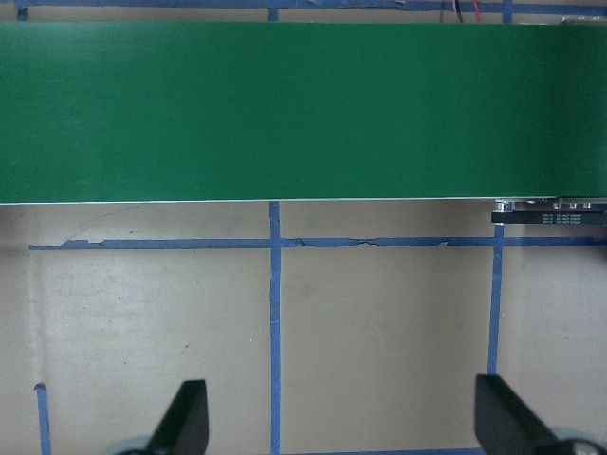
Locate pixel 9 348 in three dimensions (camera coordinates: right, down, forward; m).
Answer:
(-0.310, 0.127, 0.460)

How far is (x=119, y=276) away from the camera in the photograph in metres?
0.457

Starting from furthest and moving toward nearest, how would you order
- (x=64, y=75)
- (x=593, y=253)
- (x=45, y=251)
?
(x=593, y=253) > (x=45, y=251) > (x=64, y=75)

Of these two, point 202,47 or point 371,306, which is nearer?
point 202,47

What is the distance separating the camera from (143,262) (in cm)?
45.7

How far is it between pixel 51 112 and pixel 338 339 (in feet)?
1.141

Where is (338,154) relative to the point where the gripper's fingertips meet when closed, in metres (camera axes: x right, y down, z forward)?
(0.017, -0.121, 0.222)

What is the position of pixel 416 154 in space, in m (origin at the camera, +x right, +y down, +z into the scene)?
(0.097, -0.064, 0.386)

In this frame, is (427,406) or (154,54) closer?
(154,54)

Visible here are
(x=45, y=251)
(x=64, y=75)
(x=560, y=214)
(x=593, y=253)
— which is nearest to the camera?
(x=64, y=75)

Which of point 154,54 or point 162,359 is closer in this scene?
point 154,54

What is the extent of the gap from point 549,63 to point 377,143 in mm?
167

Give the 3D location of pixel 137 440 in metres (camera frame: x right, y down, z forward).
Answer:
(-0.184, 0.232, 0.479)

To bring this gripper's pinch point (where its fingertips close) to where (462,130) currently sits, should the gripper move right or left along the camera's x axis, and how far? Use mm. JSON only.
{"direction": "right", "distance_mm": 126}

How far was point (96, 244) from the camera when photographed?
45.2 centimetres

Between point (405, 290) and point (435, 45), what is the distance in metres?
0.244

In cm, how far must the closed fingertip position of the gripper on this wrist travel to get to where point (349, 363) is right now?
33.6

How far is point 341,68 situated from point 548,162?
202mm

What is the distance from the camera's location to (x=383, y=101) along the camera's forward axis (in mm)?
381

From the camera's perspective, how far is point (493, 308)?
0.482 metres

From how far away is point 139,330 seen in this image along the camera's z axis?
46.5 cm

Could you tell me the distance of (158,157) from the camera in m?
0.376

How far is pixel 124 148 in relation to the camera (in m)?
0.374

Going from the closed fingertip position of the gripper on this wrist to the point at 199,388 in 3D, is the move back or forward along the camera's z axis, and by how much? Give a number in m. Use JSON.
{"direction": "back", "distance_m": 0.020}

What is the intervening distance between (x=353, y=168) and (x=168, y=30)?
0.192 m

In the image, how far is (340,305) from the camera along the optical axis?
0.473 metres

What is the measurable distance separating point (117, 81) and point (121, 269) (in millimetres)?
191
